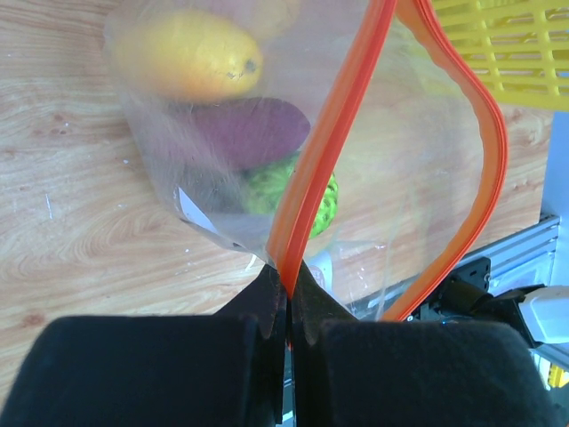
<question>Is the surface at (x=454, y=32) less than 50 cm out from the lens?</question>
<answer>Yes.</answer>
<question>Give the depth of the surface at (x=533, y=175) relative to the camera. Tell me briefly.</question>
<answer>Estimated at 58.3 cm.</answer>
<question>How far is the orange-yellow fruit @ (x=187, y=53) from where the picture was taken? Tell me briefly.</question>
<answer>Roughly 27.4 cm.</answer>
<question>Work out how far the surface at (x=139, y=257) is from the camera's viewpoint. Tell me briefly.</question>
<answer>About 32.7 cm from the camera.</answer>
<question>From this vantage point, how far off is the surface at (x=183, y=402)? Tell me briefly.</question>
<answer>About 3.0 cm from the camera.</answer>
